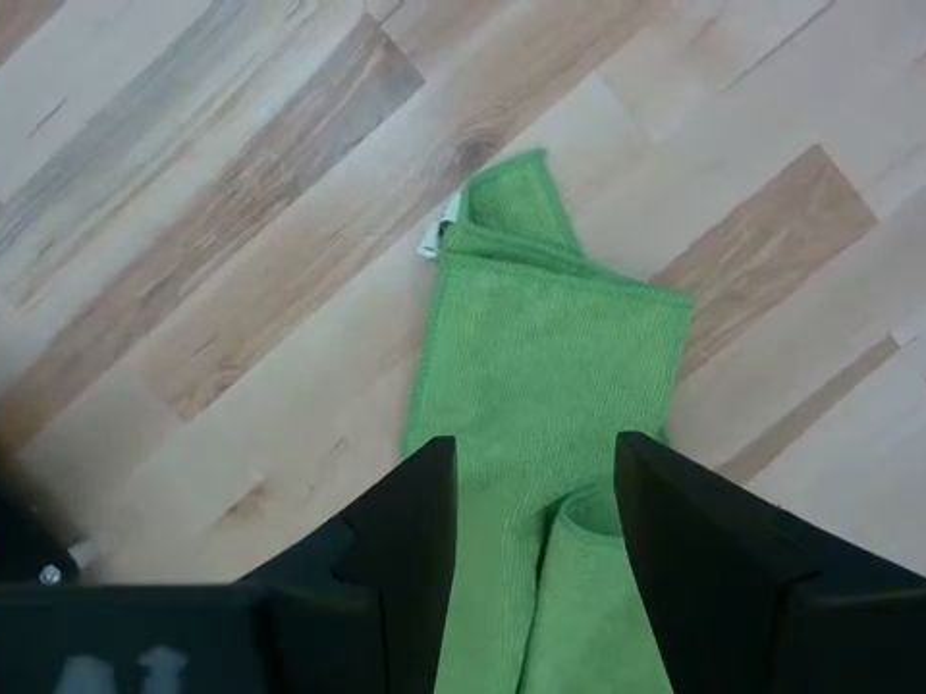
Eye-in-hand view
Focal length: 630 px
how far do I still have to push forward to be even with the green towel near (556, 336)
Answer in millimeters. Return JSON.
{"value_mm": 162}
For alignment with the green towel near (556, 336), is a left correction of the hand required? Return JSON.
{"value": false}
